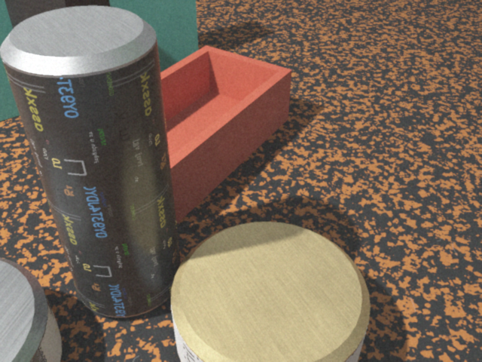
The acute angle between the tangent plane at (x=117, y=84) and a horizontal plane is 90°.
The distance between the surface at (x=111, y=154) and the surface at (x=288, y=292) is 9.2 cm.
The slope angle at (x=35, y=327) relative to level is 45°.
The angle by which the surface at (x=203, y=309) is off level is 0°.
